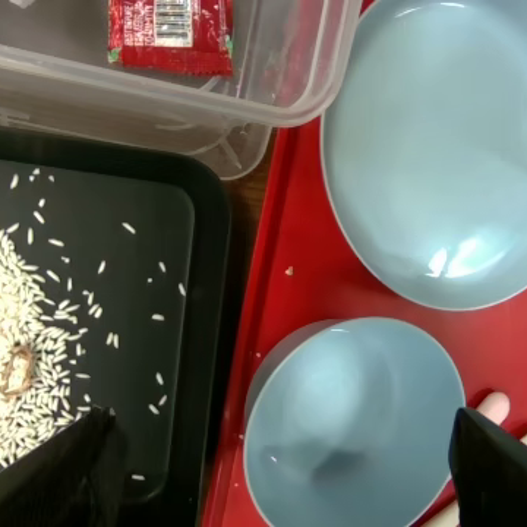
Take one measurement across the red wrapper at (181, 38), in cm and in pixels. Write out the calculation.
Actual span ≈ 5.4 cm
Endpoints: (109, 38), (230, 38)
Span in pixels = 230 − 109 = 121 px
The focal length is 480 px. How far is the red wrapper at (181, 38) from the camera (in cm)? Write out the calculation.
Distance = focal length × actual span / span in pixels = 480 × 5.4 / 121 = 21.4 cm
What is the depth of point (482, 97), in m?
0.28
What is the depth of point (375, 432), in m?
0.28
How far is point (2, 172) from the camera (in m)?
0.21
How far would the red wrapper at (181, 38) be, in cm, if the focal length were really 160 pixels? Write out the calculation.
Distance = focal length × actual span / span in pixels = 160 × 5.4 / 121 = 7.1 cm
